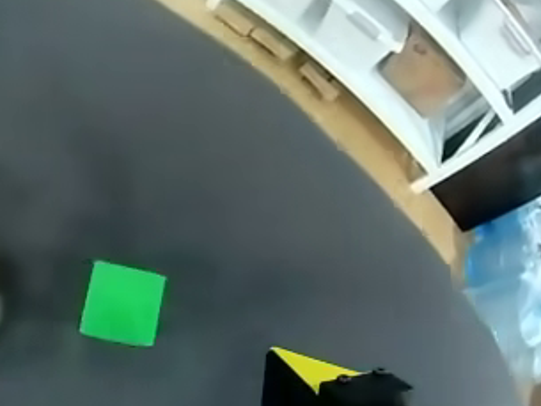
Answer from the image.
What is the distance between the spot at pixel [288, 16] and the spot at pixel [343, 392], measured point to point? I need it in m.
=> My estimate is 1.385 metres.
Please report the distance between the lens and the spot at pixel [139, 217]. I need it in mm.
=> It's 176 millimetres away.
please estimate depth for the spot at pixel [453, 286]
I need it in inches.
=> 10.8 inches from the camera.
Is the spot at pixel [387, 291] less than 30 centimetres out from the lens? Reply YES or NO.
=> YES
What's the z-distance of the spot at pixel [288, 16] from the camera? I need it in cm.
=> I'd say 126.3 centimetres.
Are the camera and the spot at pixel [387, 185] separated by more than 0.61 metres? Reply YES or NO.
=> YES
